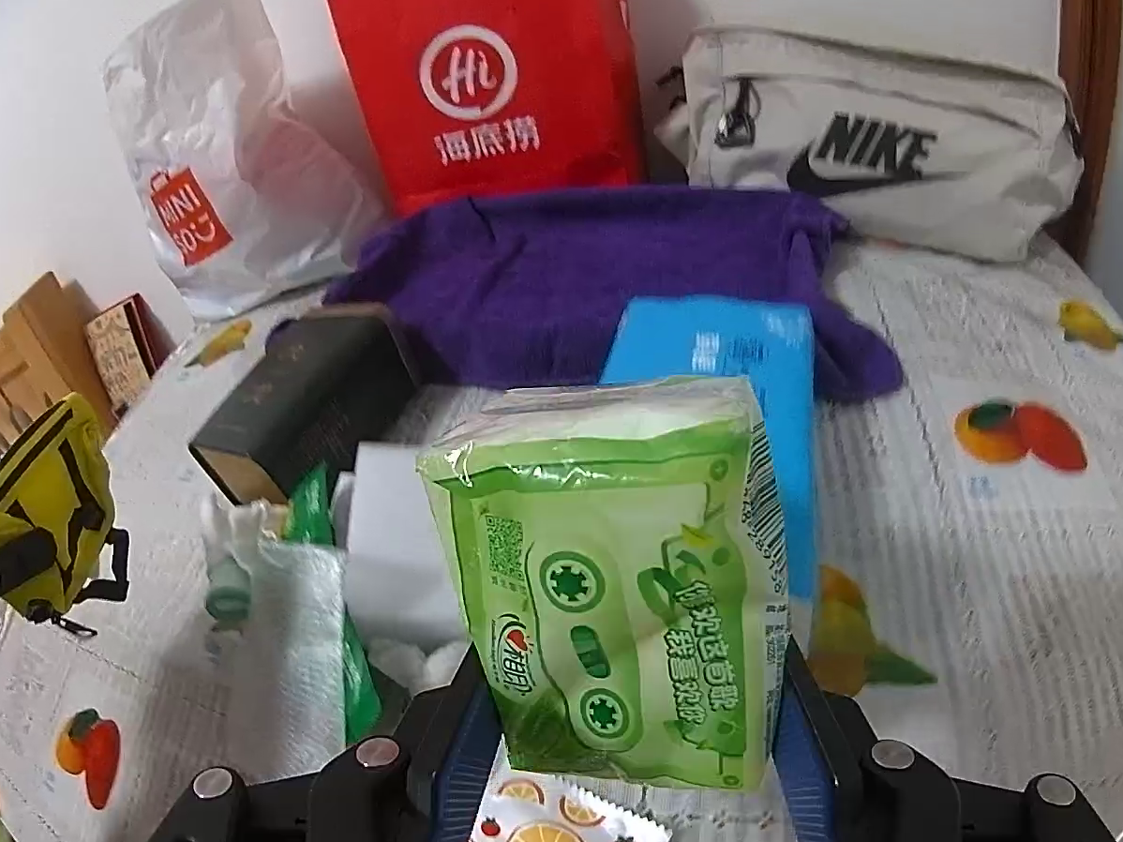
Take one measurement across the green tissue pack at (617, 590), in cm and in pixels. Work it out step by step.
Physical span ≈ 5.3 cm
Edge pixels: (461, 602), (786, 578)
Span in the image = √((786 − 461)² + (602 − 578)²) = 326 px
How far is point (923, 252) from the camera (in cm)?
38.7
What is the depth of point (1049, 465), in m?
0.24
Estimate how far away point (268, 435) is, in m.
0.23
